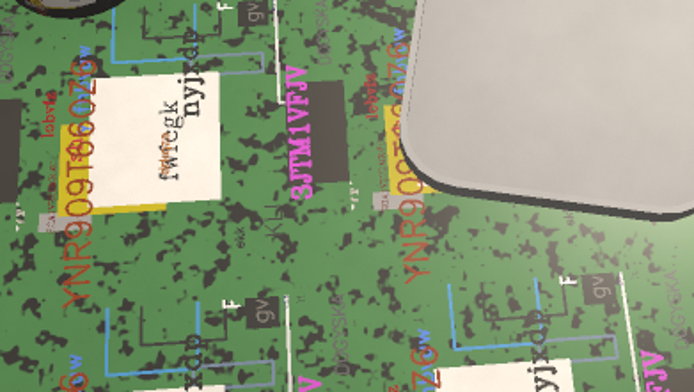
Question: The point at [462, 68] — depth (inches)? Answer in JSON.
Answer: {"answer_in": 24.6}

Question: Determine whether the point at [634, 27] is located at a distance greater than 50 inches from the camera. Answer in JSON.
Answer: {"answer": false}

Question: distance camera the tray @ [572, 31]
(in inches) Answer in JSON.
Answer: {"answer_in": 24.9}

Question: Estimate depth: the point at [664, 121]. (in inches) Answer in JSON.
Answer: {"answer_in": 24.1}

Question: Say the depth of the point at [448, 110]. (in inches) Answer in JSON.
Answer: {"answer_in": 24.3}

